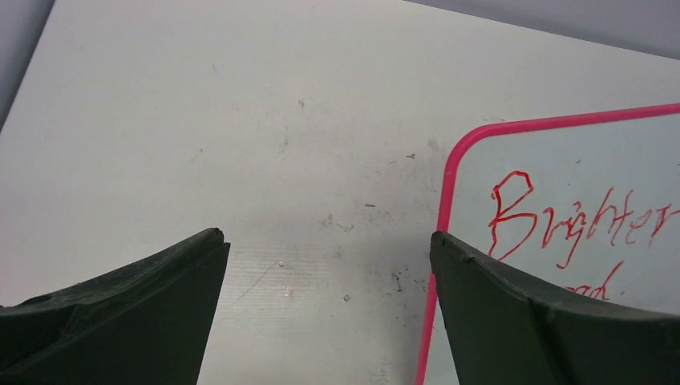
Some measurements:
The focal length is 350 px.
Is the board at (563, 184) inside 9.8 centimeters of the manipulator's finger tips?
No.
